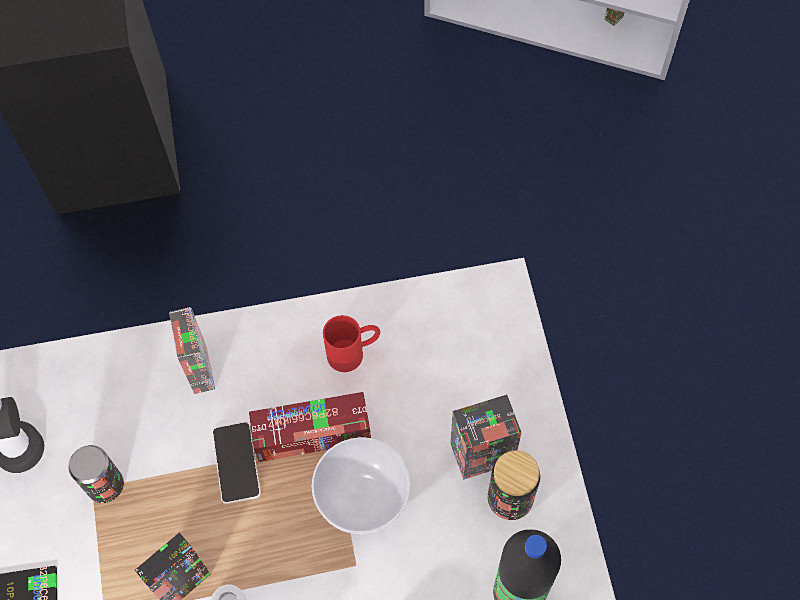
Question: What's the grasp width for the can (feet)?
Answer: 0.2 feet

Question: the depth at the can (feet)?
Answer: 6.4 feet

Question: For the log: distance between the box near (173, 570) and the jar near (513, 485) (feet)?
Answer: 1.8 feet

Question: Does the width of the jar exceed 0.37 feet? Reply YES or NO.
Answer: NO

